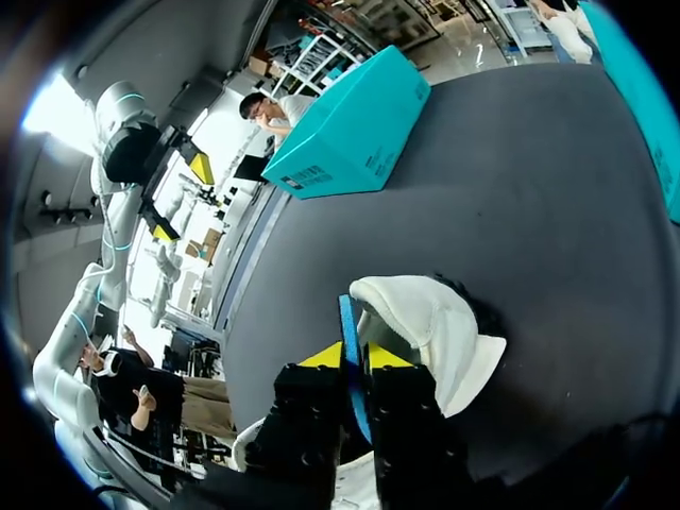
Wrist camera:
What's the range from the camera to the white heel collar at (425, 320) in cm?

10.4

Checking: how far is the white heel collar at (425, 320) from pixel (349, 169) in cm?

28.1

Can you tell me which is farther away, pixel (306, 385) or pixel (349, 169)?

pixel (349, 169)

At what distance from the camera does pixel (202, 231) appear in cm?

351.2

